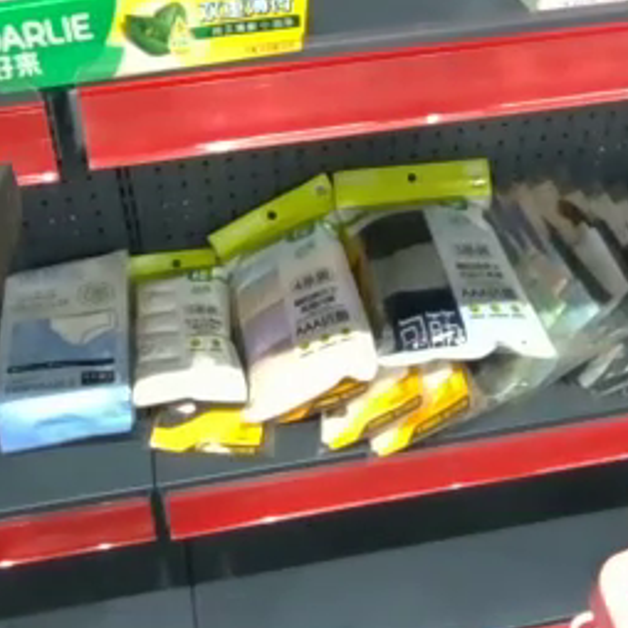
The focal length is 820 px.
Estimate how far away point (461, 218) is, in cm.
77.0
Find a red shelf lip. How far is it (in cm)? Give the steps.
Pixel: (228, 110)
Edges: (568, 30), (577, 104)
Apparent span = sqrt((577 - 568)**2 + (104 - 30)**2) = 75 px
Real span ~ 3.8 cm
Depth = focal length * real span / apparent span = 820 * 3.8 / 75 = 41.5 cm
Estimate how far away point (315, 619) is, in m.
0.979
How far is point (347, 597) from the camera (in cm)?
99.5
